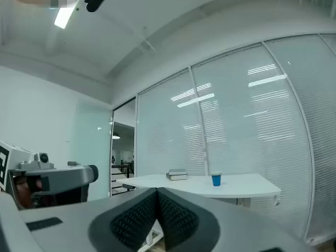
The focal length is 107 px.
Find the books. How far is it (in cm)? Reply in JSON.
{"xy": [177, 175], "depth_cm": 93.5}
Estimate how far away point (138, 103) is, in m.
1.955
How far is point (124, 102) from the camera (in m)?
2.229
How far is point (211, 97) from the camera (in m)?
1.173
